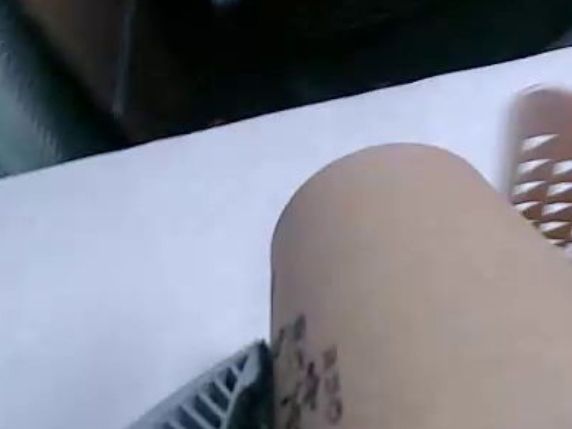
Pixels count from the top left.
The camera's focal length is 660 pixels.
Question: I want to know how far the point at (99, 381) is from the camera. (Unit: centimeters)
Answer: about 40.7 centimeters

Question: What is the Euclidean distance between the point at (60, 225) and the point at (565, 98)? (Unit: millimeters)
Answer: about 354 millimeters

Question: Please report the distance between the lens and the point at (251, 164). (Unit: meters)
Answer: about 0.474 meters

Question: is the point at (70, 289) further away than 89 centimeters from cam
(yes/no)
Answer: no

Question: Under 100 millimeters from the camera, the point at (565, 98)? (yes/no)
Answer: no

